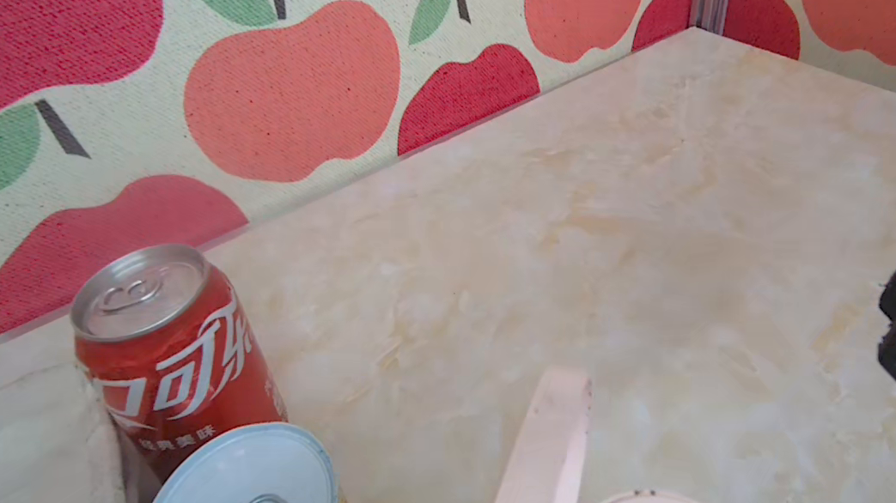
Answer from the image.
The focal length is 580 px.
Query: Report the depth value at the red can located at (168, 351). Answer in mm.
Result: 231 mm
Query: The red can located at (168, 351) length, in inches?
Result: 3.3 in
